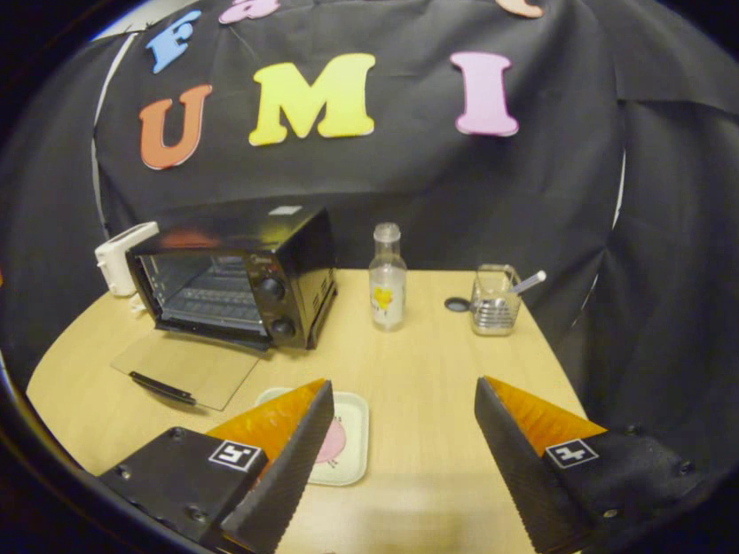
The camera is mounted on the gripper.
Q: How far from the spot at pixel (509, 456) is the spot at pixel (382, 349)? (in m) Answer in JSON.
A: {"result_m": 0.389}
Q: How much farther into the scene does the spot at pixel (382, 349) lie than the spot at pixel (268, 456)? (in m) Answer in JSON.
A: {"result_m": 0.387}
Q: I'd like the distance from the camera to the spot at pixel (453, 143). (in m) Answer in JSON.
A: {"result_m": 0.671}
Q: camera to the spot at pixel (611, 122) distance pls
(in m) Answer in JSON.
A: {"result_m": 0.512}
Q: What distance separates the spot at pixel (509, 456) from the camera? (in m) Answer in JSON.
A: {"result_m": 0.079}
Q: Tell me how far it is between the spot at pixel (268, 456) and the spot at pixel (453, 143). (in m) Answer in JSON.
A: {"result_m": 0.807}
